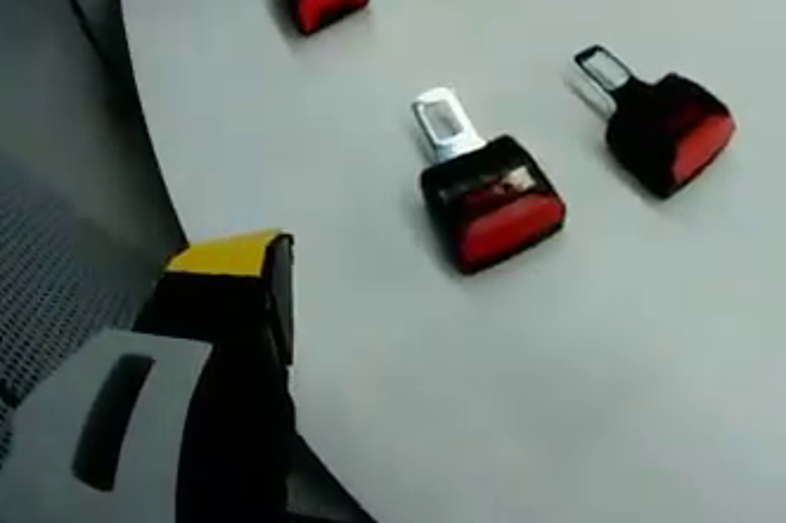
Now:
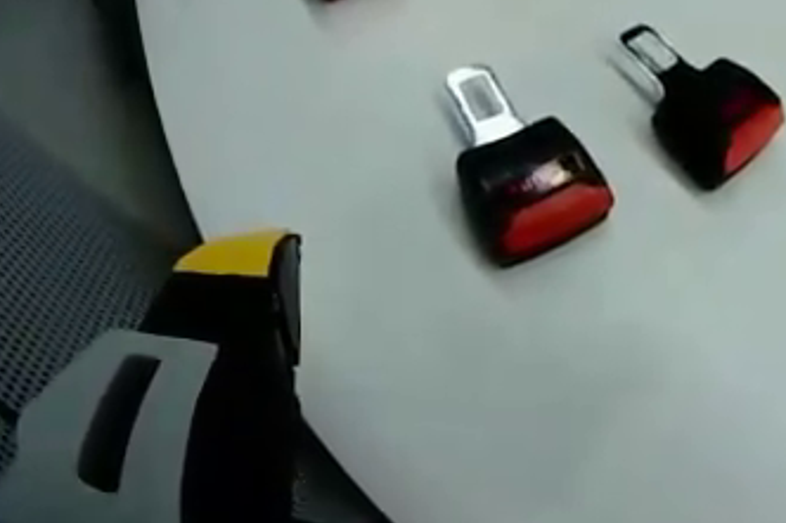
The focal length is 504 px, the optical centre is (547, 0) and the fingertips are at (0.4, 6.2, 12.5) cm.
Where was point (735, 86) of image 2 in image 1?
[683, 99]
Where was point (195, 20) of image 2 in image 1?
[182, 56]
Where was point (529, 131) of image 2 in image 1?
[485, 149]
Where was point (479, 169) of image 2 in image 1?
[440, 184]
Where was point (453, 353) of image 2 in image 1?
[423, 355]
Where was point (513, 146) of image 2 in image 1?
[471, 162]
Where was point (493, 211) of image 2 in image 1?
[455, 223]
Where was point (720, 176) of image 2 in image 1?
[673, 185]
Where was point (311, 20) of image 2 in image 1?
[288, 54]
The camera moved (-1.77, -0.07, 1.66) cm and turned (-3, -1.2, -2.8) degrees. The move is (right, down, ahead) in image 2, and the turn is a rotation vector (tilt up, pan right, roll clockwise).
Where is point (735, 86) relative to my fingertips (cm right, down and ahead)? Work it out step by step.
Same point in image 1: (683, 99)
Lens distortion: too large to triangulate
Depth by eye ~ 21.6 cm
Right of the camera ~ 8.5 cm
Down from the camera ~ 3.9 cm
Offset = (right, down, depth) - fingertips = (8.5, 3.9, 21.6) - (0.4, 6.2, 12.5) = (8.1, -2.3, 9.1) cm
If I closed now, would that point be between the fingertips? no
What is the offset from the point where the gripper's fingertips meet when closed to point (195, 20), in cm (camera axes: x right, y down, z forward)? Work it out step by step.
Same point in image 1: (182, 56)
Lens distortion: too large to triangulate
Depth by eye ~ 24.6 cm
Right of the camera ~ -20.9 cm
Down from the camera ~ 1.2 cm
Offset = (right, down, depth) - fingertips = (-20.9, 1.2, 24.6) - (0.4, 6.2, 12.5) = (-21.3, -5.0, 12.1) cm
If I closed now, would that point be between the fingertips? no
